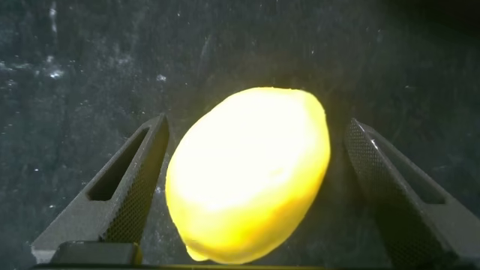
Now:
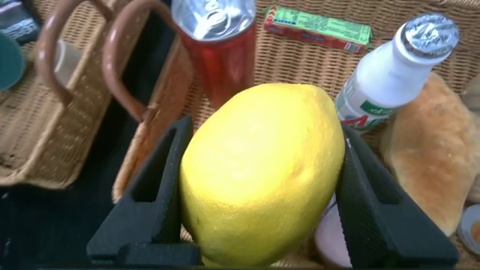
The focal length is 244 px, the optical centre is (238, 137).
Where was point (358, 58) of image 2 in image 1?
out of view
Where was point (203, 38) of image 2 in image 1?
out of view
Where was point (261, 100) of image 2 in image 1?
moved
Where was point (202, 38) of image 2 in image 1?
out of view
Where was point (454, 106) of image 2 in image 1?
out of view
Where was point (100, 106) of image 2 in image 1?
out of view
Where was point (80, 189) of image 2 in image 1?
out of view
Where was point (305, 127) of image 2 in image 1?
moved
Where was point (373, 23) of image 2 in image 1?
out of view
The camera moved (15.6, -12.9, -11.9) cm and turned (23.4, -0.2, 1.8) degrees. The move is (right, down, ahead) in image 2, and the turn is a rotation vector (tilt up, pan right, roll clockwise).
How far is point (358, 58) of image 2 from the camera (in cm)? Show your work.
In image 1: out of view, so can't triangulate
Depth by eye ≈ 30.6 cm
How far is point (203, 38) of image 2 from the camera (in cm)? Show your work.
In image 1: out of view, so can't triangulate
Depth by eye ≈ 15.6 cm
